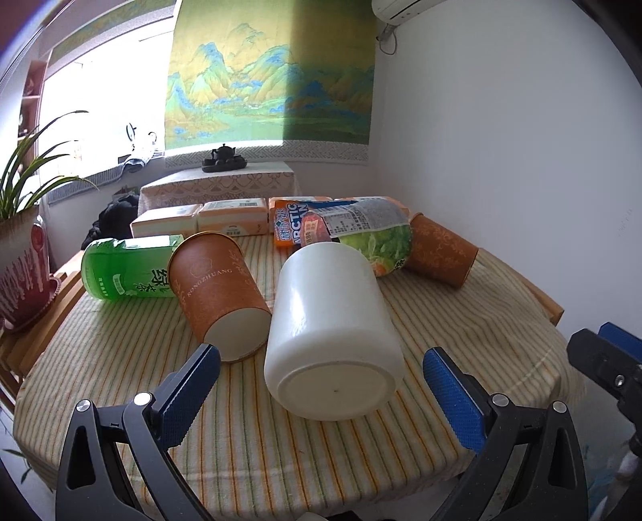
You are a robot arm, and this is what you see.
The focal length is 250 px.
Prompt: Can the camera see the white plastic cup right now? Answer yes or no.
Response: Yes.

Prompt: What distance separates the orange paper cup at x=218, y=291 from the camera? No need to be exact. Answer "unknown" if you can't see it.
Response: 0.14 m.

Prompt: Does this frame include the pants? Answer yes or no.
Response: No.

